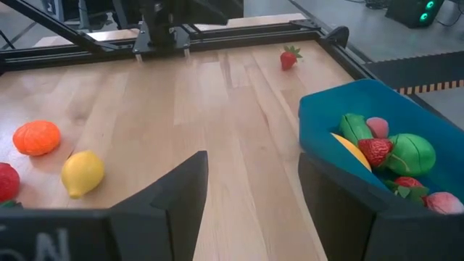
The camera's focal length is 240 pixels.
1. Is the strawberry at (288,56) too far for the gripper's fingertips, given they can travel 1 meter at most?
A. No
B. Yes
A
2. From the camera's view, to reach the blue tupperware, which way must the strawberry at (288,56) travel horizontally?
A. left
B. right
B
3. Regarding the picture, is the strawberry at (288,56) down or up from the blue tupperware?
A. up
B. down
A
